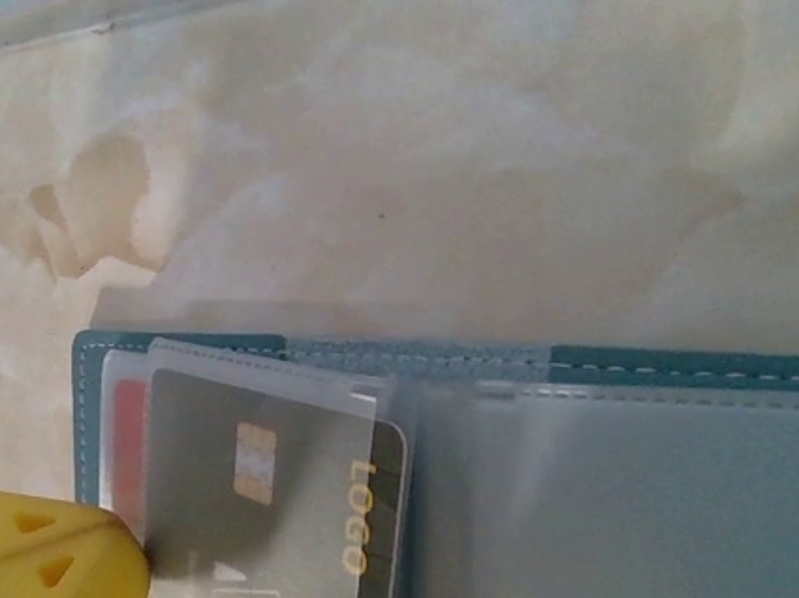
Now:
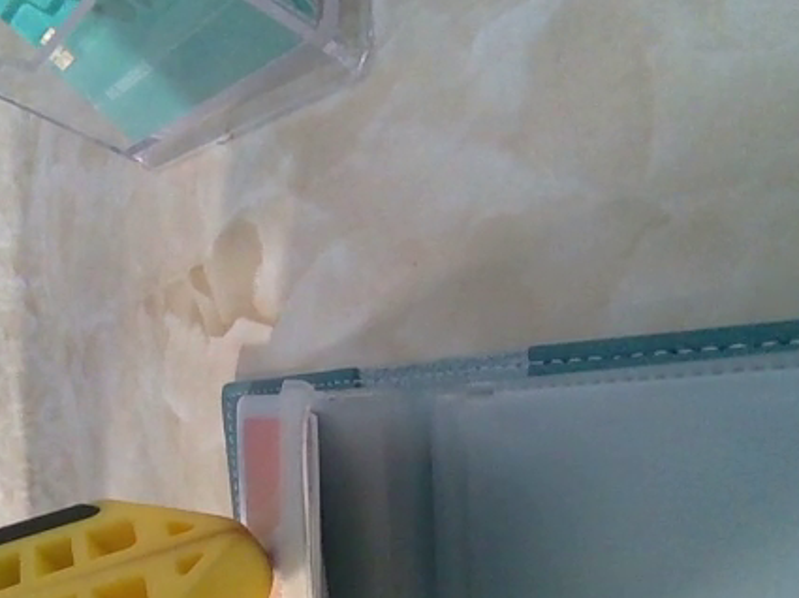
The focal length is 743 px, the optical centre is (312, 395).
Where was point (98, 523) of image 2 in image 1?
out of view
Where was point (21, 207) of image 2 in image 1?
out of view
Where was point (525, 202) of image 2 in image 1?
[551, 159]
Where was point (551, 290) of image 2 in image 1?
[575, 266]
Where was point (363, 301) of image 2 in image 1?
[300, 254]
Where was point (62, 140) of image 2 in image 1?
out of view
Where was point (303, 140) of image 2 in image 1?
[227, 44]
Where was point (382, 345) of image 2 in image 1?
[324, 308]
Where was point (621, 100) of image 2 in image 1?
[700, 55]
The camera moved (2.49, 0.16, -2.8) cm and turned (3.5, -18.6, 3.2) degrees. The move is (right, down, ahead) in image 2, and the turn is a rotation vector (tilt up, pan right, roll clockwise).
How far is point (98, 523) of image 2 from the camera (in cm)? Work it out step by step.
Match in image 1: out of view, so can't triangulate
Depth ≈ 15.8 cm
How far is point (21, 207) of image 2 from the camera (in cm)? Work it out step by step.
Match in image 1: out of view, so can't triangulate
Depth ≈ 35.5 cm
